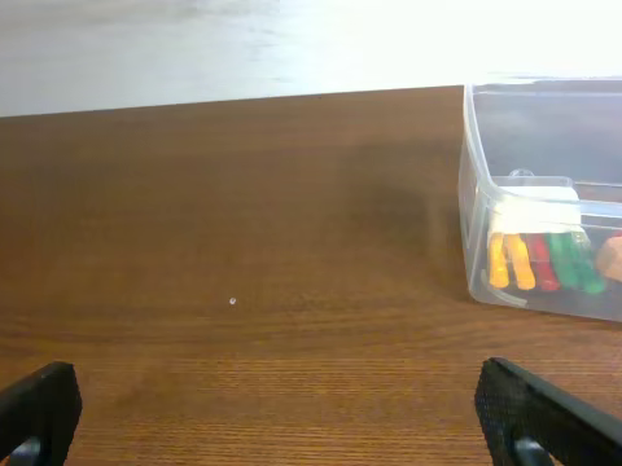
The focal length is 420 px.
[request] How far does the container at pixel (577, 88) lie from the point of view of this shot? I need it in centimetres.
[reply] About 35.0 centimetres.
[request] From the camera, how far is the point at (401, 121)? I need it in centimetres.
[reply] About 52.2 centimetres.
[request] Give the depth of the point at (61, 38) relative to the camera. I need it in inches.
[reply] About 21.4 inches.
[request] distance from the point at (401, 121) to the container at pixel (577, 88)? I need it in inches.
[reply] About 7.9 inches.
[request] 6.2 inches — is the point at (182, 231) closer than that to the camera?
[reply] No.
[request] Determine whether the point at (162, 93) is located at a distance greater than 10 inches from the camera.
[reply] Yes.
